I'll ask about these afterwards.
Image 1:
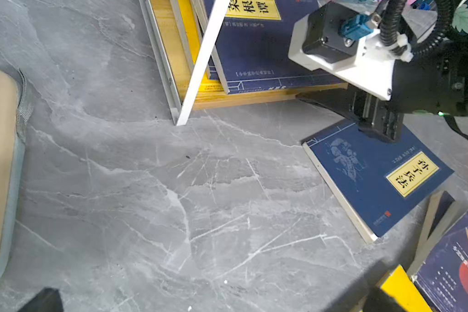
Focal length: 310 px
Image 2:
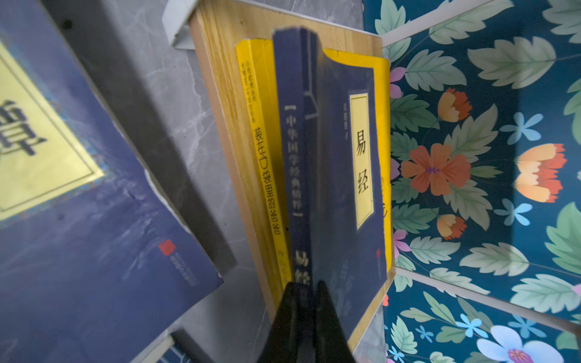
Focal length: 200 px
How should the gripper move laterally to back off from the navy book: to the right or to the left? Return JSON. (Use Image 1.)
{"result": "left"}

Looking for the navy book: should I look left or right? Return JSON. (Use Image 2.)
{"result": "left"}

